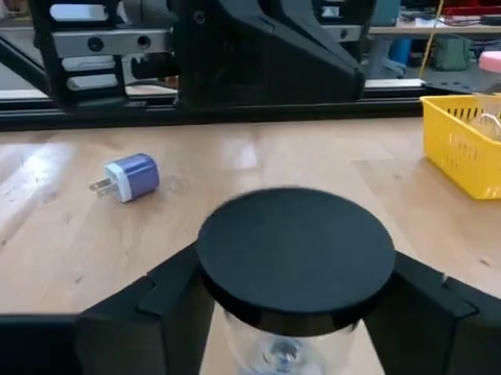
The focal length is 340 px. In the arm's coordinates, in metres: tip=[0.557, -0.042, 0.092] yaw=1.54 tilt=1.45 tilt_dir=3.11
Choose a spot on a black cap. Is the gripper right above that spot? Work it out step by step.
Black cap: at (295, 248)
Where the gripper would land: (282, 246)
Gap right in the image: about 0.000 m
Gap up in the image: about -0.026 m
Image right, in the arm's axes = (cos(yaw), sin(yaw)) = (cos(1.54), sin(1.54)) = (0.031, 1.000)
Image up, in the arm's axes = (-sin(yaw), cos(yaw)) = (-1.000, 0.031)
Move = gap right * image right + gap up * image up = 0.000 * (0.031, 1.000) + (-0.026) * (-1.000, 0.031) = (0.026, -0.001) m
Goal = tip + move = (0.557, -0.042) + (0.026, -0.001) = (0.583, -0.043) m
Length of the move = sqrt(0.026^2 + (-0.001)^2) = 0.026 m
Lined up (within 0.02 m)? 0.026 >= 0.02, so no
